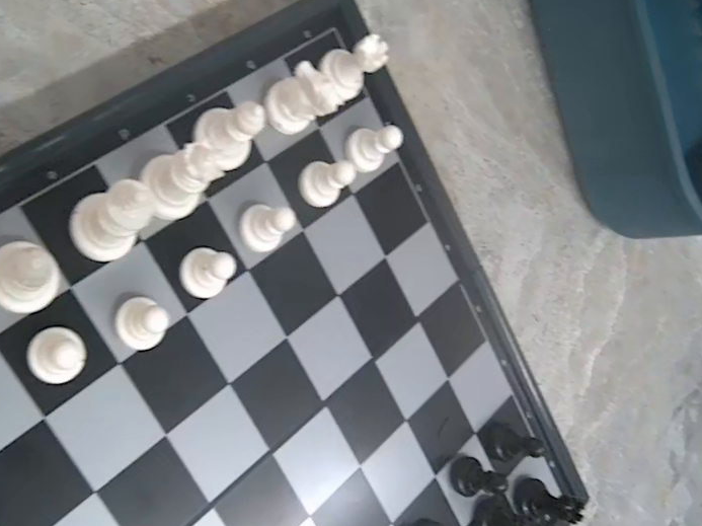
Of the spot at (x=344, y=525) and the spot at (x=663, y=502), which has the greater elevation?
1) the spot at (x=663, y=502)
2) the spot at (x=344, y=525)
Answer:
2
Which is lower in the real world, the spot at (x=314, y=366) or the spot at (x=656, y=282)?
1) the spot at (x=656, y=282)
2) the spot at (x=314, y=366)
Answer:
1
